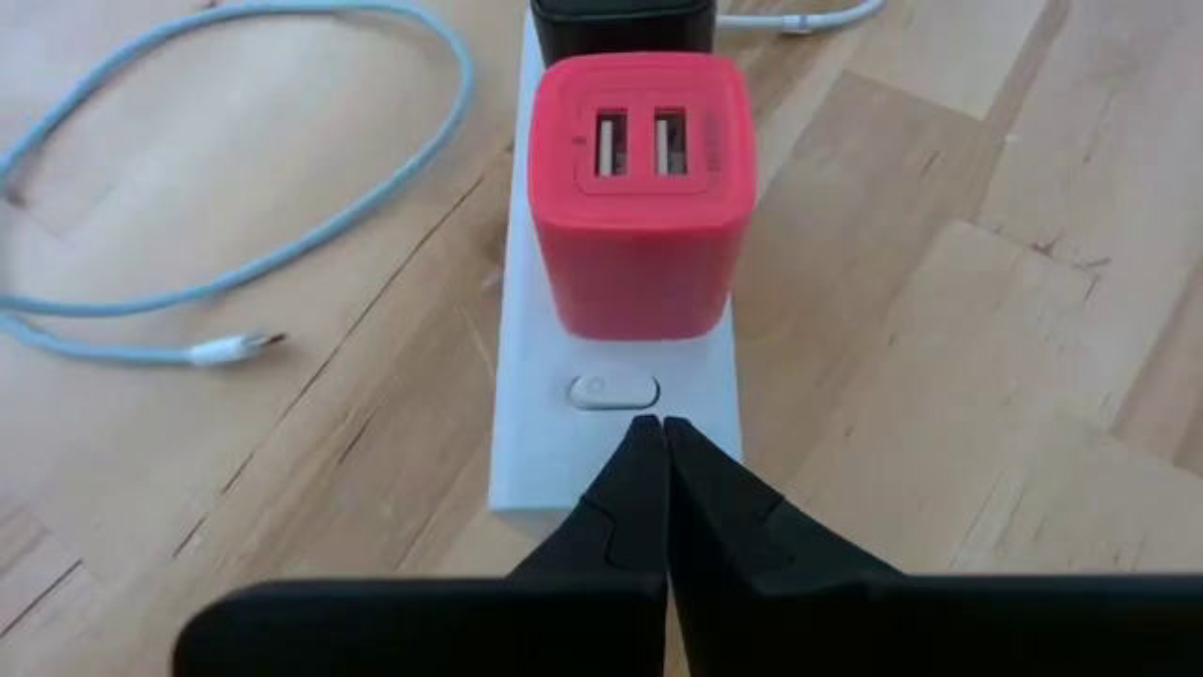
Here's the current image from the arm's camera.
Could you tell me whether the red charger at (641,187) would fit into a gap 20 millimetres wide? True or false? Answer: False
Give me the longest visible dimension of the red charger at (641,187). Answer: Around 47 millimetres
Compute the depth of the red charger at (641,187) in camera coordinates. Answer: Around 85 millimetres
